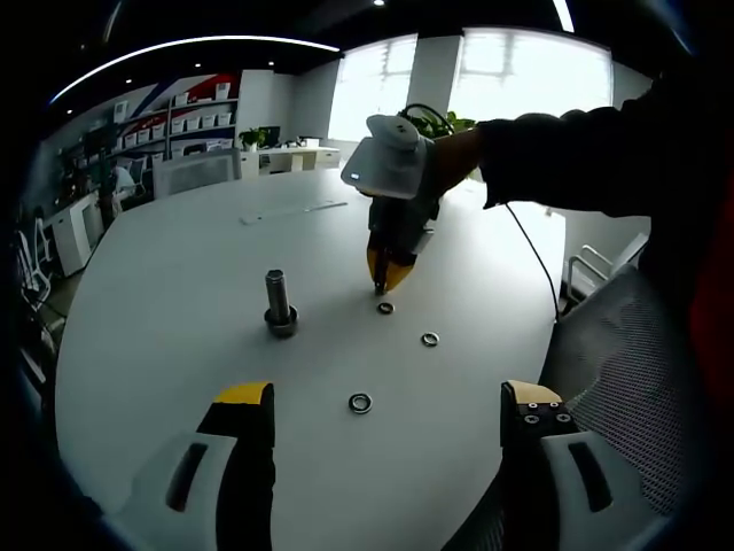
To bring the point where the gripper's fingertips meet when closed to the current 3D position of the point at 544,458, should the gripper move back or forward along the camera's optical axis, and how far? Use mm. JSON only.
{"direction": "back", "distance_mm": 67}

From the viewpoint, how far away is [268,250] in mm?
384

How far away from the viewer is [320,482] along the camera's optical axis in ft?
0.403

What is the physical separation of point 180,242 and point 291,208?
29.9 centimetres

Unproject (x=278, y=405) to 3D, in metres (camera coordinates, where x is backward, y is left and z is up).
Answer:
(-0.169, 0.084, -0.102)

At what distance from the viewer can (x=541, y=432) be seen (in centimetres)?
6.1

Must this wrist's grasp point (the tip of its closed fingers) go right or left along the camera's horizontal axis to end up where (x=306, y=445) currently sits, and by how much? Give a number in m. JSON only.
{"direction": "left", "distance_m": 0.059}

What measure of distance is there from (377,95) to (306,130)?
6.200ft

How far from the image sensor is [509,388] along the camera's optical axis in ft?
0.315

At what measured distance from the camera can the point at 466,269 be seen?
0.430m

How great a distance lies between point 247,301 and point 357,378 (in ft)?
0.554

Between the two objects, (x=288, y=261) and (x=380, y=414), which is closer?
(x=380, y=414)

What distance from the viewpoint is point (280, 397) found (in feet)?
0.579

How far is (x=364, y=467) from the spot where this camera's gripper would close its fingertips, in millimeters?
81

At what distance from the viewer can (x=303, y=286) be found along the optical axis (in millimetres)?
312

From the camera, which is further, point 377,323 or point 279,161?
point 279,161

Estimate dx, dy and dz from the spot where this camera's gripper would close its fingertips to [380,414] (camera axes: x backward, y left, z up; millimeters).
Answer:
(-64, 4, -51)

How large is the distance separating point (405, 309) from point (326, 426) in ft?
0.583

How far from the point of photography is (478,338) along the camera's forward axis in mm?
276

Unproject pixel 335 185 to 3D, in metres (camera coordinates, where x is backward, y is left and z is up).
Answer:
(-0.865, 0.172, 0.370)

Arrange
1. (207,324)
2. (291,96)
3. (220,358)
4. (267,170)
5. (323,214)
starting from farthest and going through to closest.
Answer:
(291,96) > (267,170) > (323,214) > (207,324) > (220,358)

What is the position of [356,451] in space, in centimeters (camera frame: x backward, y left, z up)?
(-14.9, 1.8, -12.7)

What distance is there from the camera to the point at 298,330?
0.247 m

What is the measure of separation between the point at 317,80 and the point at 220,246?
5224 mm

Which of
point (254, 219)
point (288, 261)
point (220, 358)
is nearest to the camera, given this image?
point (220, 358)

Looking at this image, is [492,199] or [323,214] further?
[323,214]

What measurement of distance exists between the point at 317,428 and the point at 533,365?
10.00 inches
